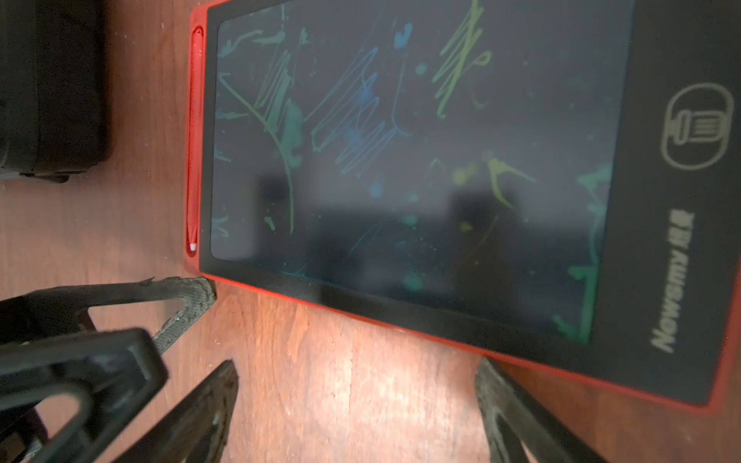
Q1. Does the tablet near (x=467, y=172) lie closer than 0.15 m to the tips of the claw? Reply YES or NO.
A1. YES

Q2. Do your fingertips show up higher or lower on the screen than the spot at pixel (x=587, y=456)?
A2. higher

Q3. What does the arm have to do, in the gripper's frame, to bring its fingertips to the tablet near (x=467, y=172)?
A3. right by 0.037 m, up by 0.063 m and forward by 0.030 m

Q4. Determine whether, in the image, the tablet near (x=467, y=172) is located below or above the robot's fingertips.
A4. above

